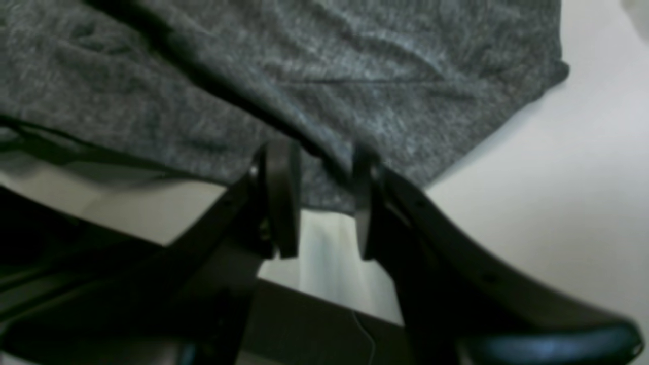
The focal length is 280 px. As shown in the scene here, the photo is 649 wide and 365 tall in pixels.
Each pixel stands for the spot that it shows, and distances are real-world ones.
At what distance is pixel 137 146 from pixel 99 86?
0.122 feet

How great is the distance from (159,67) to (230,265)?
0.125m

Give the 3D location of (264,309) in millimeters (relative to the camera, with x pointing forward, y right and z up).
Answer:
(142, -31, -65)

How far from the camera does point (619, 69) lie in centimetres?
17.1

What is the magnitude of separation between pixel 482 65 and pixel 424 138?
5.4cm

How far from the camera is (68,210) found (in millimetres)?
139

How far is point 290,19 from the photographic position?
0.149 meters

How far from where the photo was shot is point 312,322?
0.145m

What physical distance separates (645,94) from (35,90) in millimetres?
353

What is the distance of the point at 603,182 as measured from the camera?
167mm

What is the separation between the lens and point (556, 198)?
0.538ft

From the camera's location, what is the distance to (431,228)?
0.223 ft

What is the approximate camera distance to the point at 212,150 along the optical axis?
145 mm

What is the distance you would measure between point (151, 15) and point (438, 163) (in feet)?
0.554

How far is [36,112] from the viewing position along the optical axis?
13.6 centimetres

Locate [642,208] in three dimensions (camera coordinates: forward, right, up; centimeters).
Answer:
(16.9, 19.7, -1.6)

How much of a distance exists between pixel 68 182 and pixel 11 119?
0.129 ft

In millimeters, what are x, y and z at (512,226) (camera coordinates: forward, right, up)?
(160, 108, -25)
